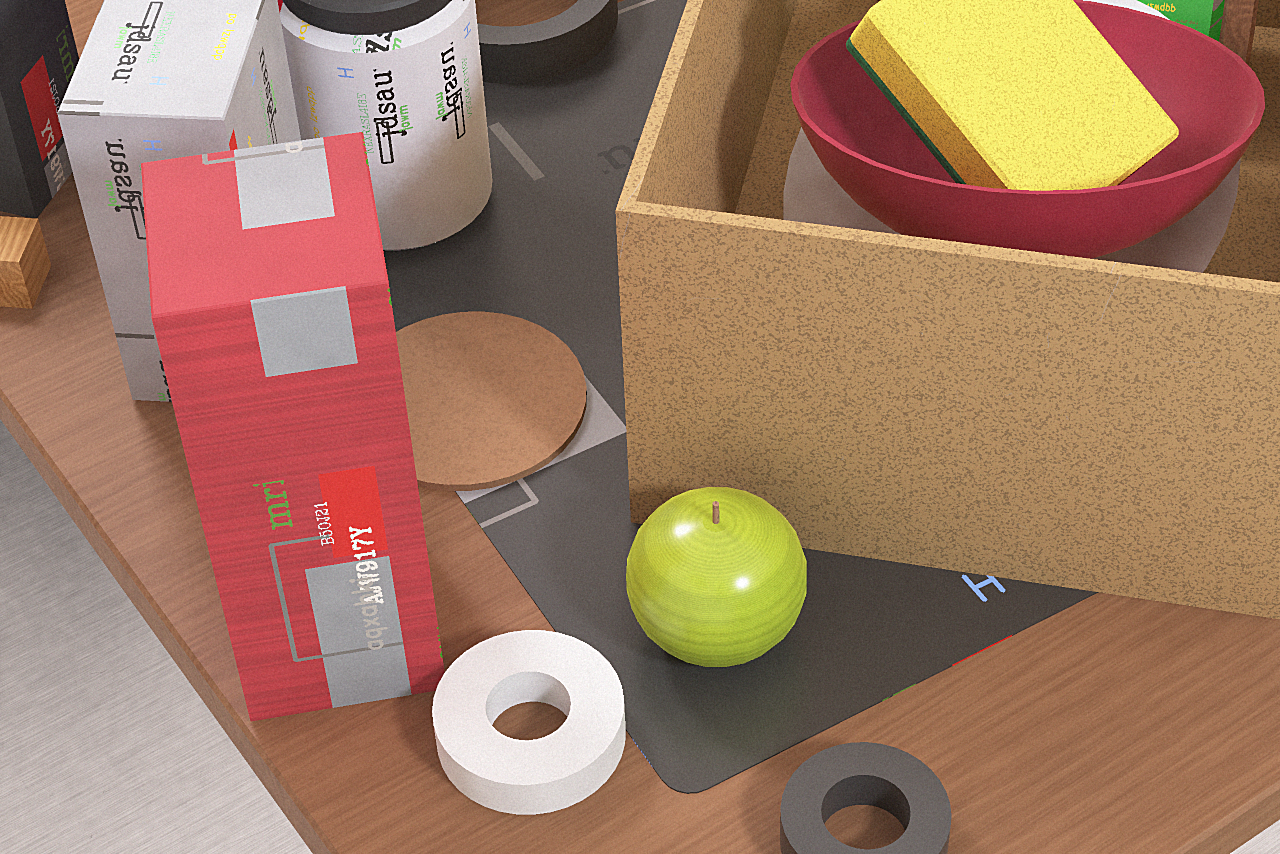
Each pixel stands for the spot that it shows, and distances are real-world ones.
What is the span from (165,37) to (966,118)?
0.318 meters

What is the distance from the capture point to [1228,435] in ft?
2.891

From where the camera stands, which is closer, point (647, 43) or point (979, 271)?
point (979, 271)

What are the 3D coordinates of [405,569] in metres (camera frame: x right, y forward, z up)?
(-0.085, 0.881, -0.052)

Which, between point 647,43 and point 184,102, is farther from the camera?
point 647,43

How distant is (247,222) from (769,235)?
0.608 feet

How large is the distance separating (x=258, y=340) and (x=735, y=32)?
0.335m

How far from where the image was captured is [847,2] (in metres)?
1.221

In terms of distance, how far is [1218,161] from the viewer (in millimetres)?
932

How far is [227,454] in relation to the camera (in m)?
0.822

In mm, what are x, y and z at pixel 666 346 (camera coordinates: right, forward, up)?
(10, 912, 30)

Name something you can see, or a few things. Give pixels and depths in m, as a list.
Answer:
- coaster (487,398): 1.036 m

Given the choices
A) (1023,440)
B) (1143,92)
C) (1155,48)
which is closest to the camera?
(1023,440)

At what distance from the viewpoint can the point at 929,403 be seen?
0.903 meters

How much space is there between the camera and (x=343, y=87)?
103.4cm

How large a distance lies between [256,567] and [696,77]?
264 mm

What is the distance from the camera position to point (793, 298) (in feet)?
2.886

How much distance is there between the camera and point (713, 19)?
0.981 meters
